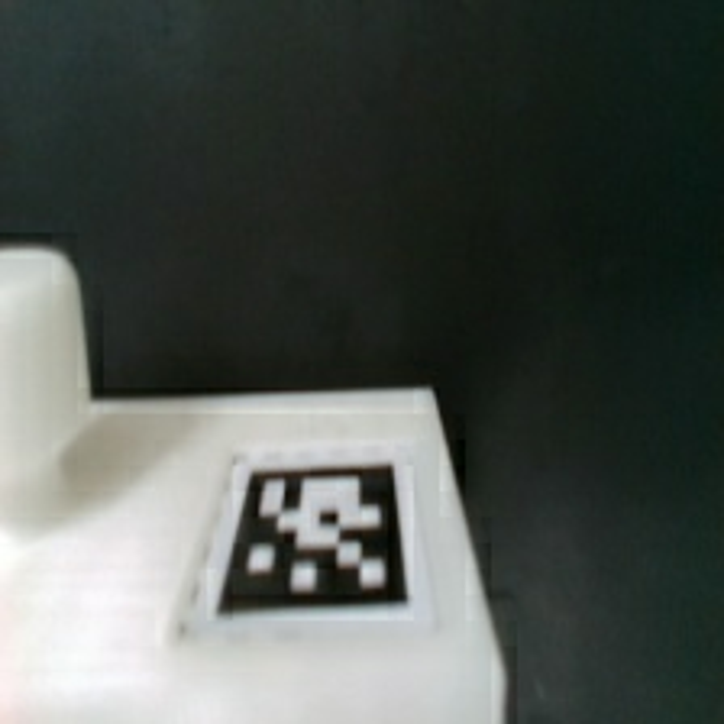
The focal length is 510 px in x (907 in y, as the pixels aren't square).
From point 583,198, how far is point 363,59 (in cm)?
4.2

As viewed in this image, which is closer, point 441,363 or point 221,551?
point 221,551

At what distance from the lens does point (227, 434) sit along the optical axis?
0.259 ft

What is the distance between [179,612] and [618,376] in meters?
0.082

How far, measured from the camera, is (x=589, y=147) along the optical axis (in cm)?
9.2

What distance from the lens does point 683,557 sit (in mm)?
104

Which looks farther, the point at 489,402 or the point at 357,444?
the point at 489,402

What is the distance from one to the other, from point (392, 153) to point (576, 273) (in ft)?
0.120

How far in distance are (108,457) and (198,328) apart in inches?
0.92

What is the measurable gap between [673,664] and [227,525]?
0.317 feet

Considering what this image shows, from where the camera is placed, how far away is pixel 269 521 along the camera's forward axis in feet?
0.210

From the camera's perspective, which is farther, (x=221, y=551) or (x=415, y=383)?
(x=415, y=383)

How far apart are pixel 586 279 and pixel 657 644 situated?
48mm

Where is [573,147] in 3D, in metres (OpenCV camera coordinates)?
(0.037, -0.021, 0.092)

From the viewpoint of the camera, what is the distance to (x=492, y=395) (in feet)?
0.321

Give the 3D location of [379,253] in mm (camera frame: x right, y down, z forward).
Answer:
(2, -11, 93)

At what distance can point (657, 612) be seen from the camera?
0.106 metres

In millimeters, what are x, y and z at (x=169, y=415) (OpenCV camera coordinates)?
(-32, 5, 83)

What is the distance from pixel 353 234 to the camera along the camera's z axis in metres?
0.092

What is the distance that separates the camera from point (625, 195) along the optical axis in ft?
0.306

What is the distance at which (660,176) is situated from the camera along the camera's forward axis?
0.305 feet
